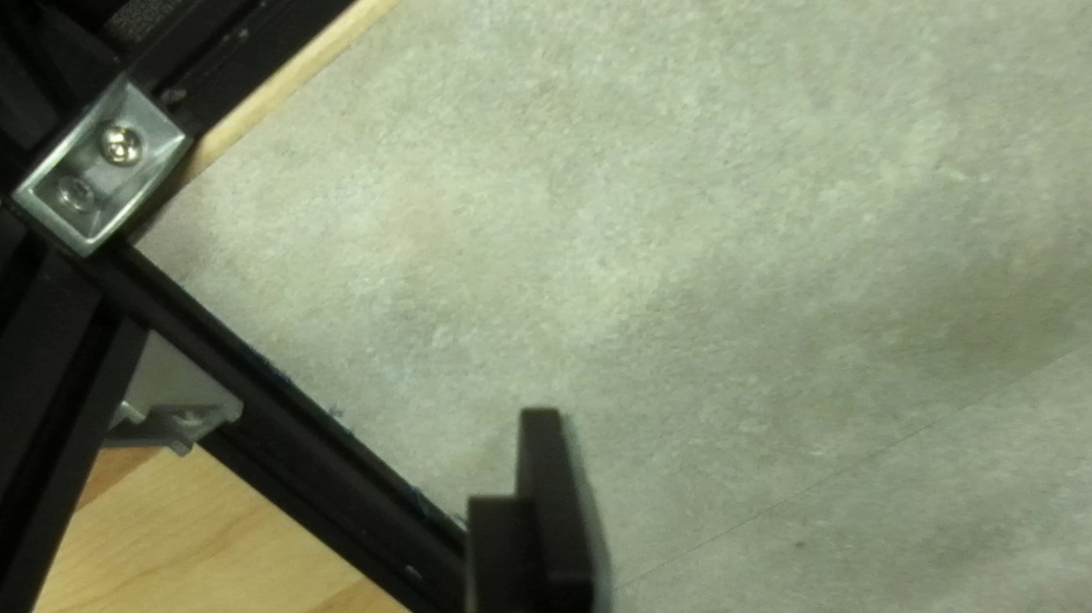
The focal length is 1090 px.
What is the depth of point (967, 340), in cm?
26.4
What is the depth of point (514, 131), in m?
0.23
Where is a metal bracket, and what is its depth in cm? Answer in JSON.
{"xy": [117, 150], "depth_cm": 23.0}
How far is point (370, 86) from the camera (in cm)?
22.6
